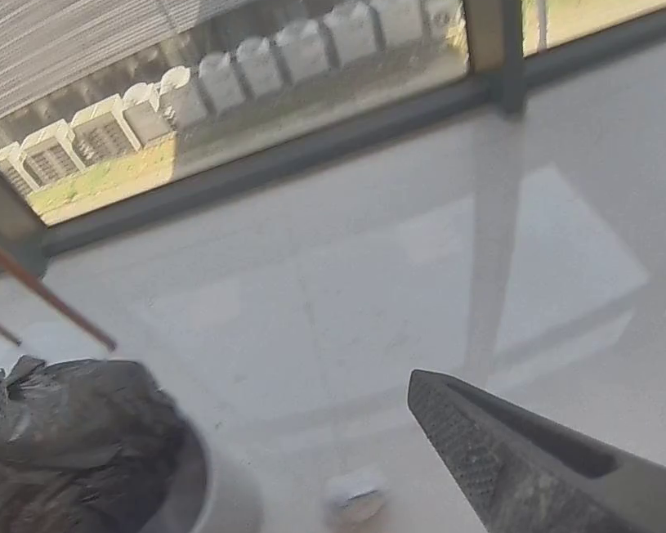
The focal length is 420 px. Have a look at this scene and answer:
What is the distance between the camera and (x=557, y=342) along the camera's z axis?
0.753 metres

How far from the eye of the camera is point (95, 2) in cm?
75.3

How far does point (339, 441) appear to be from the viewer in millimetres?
727

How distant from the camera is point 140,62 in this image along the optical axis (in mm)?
893

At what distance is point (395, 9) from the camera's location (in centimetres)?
97.9

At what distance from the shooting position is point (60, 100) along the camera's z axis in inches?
35.49

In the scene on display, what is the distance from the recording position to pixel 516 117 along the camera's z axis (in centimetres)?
107.8

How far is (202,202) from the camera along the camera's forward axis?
43.57 inches

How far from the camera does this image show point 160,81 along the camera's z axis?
0.942m
